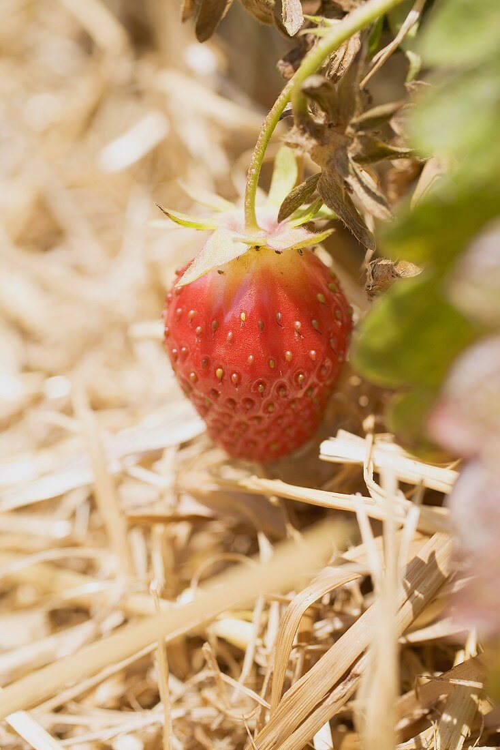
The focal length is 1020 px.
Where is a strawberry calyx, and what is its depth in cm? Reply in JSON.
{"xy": [236, 230], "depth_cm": 15.8}
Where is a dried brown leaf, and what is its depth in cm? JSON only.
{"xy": [343, 206], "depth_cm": 14.7}
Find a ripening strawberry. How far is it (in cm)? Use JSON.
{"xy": [259, 320], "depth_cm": 15.3}
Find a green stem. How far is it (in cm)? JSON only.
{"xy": [260, 157], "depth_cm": 14.7}
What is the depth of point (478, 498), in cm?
11.3
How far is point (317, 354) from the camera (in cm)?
15.8
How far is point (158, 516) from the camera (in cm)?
19.1
